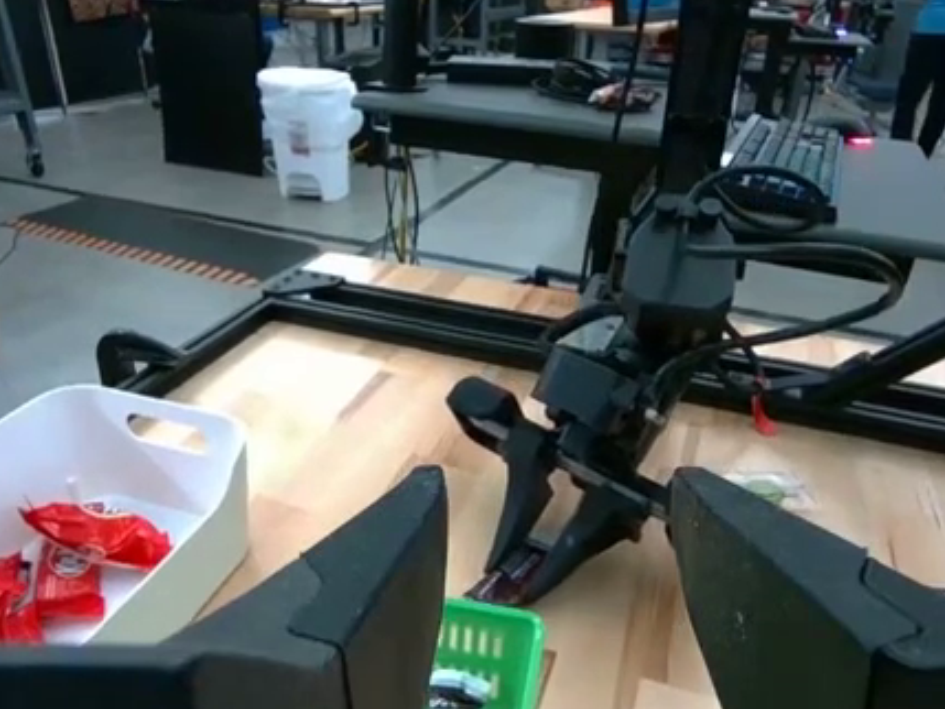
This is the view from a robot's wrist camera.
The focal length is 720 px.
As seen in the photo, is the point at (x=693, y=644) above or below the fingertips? Below
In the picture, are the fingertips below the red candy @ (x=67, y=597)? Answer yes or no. No
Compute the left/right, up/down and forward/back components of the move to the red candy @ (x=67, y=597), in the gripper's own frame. 23.7 cm to the left / 18.3 cm down / 21.1 cm forward
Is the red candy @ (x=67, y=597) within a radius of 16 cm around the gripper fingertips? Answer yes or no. No
